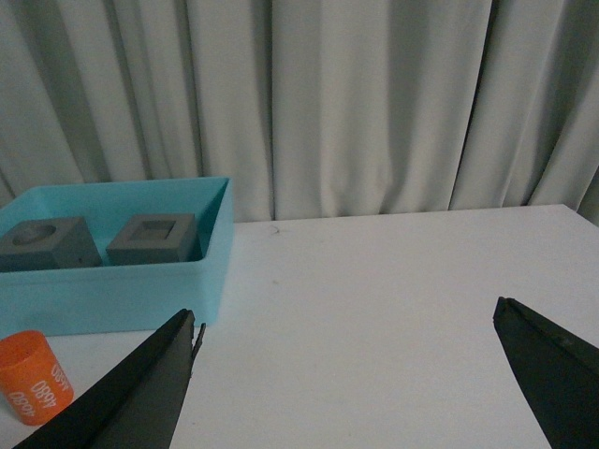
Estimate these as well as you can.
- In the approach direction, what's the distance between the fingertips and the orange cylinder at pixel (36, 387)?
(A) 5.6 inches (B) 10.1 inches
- (A) 5.6 inches
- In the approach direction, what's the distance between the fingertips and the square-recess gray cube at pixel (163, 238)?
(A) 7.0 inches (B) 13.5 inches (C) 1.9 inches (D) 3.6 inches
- (B) 13.5 inches
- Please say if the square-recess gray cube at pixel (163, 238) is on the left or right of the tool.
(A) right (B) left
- (B) left
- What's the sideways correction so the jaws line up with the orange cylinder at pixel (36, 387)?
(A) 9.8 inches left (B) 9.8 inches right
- (A) 9.8 inches left
